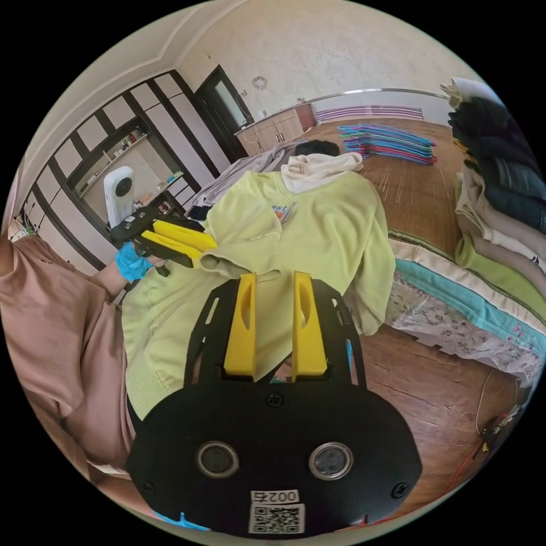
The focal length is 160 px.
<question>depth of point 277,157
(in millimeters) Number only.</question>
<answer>712</answer>
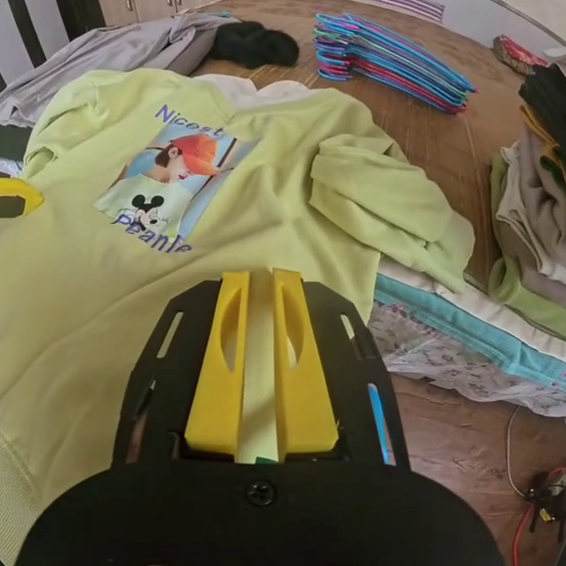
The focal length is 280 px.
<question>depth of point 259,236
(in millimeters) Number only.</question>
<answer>278</answer>
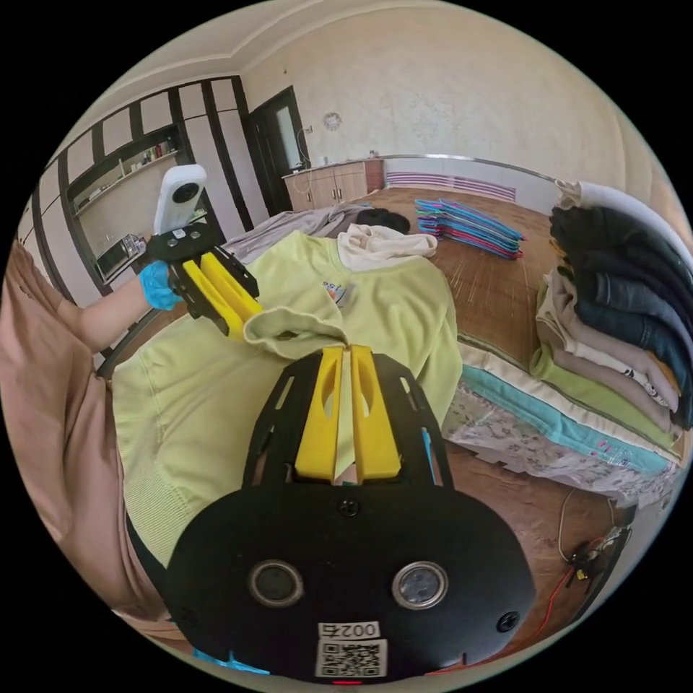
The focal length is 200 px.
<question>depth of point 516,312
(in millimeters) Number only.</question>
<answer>380</answer>
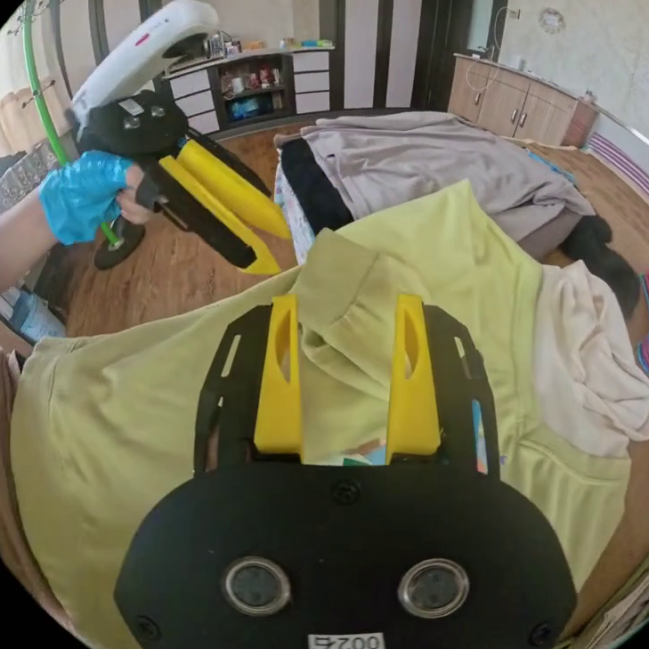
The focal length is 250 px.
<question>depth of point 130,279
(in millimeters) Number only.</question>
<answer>1284</answer>
